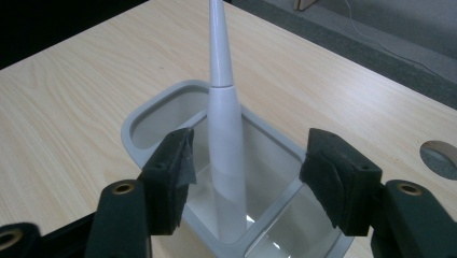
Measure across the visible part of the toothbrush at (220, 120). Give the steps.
Actual size ~ 2.1 cm
Opposite edges: (208, 121), (240, 119)
Size in pixels = sqrt((240 - 208)**2 + (121 - 119)**2) = 32 px
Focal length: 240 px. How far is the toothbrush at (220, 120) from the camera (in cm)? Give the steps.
Distance from the camera = focal length * actual size / size in pixels = 240 * 2.1 / 32 = 15.8 cm
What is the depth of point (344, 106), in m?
0.300
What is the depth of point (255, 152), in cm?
17.9
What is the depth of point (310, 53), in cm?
36.0
